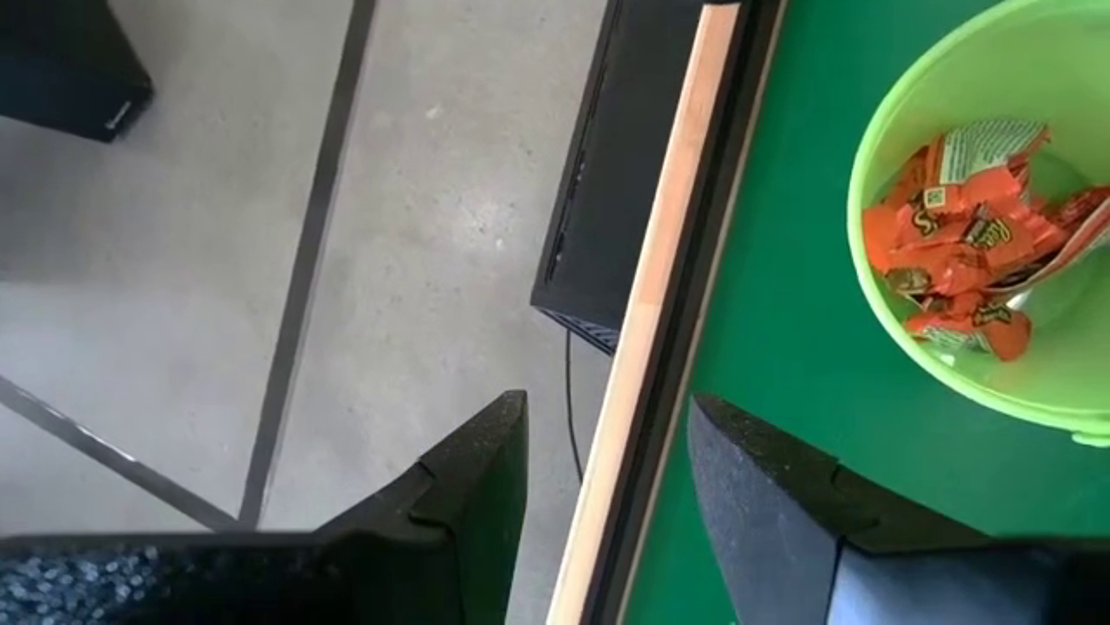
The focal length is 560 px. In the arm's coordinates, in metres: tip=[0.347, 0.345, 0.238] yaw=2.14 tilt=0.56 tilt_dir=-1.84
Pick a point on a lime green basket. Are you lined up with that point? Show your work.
Lime green basket: at (1018, 63)
Where the gripper would land: (738, 373)
Offset right in the picture ≈ 0.115 m
Offset up in the picture ≈ 0.121 m
Picture right, in the arm's axes = (cos(yaw), sin(yaw)) = (cos(2.14), sin(2.14)) = (-0.539, 0.842)
Picture up, in the arm's axes = (-sin(yaw), cos(yaw)) = (-0.842, -0.539)
Move = offset right × picture right + offset up × picture up = 0.115 × (-0.539, 0.842) + 0.121 × (-0.842, -0.539) = (-0.164, 0.032) m
New position = tip + move = (0.347, 0.345) + (-0.164, 0.032) = (0.183, 0.377) m
Length of the move = √((-0.164)² + 0.032²) = 0.167 m
Lined up (within 0.02 m)? 0.167 ≥ 0.02, so no
